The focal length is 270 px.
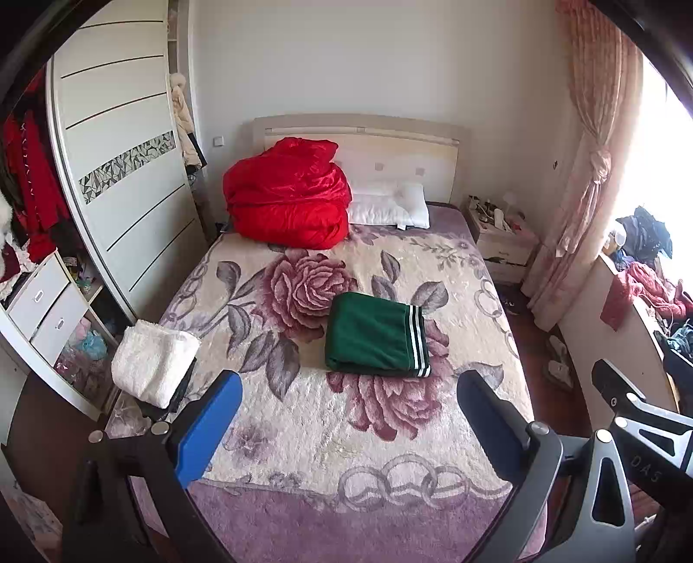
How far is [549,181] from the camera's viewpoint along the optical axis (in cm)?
155.5

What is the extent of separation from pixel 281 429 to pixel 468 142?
75.87 inches

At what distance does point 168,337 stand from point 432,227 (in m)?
1.403

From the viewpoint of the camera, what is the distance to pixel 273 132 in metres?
1.535

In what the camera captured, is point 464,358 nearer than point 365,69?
Yes

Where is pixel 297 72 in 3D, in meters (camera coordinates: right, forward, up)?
(-0.335, 1.261, 1.436)

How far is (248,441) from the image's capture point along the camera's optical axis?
58.9 cm

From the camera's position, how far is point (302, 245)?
1.183m

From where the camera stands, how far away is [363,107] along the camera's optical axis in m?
1.422

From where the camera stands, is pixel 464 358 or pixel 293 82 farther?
pixel 293 82

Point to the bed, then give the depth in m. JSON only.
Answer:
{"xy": [303, 433], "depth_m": 0.625}

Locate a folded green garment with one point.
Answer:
(377, 336)

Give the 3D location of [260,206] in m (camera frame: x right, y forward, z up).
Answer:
(-0.396, 1.097, 0.385)

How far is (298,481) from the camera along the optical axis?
20.61 inches

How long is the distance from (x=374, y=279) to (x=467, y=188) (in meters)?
1.250

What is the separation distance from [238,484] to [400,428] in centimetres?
45.8

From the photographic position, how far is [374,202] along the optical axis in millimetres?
1431

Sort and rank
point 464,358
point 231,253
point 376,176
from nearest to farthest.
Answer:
point 464,358
point 231,253
point 376,176

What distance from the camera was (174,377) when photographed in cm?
62.6
